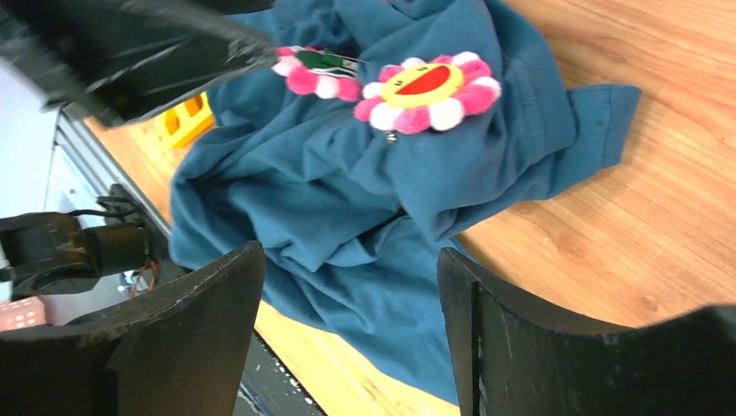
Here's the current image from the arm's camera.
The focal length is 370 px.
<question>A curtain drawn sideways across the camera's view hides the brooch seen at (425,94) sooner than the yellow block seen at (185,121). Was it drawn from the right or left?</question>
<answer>right</answer>
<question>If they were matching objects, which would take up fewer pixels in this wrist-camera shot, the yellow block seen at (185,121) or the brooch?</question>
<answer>the yellow block</answer>
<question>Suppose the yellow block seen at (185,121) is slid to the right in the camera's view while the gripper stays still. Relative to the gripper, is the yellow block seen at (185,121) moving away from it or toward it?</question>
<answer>toward it</answer>
